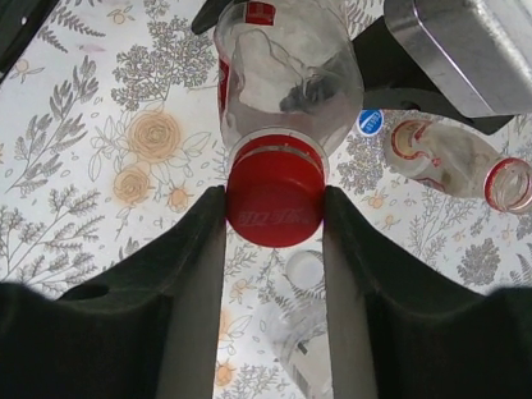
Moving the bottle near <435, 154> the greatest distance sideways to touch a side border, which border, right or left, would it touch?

Left.

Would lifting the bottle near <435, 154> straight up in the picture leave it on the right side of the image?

Yes.

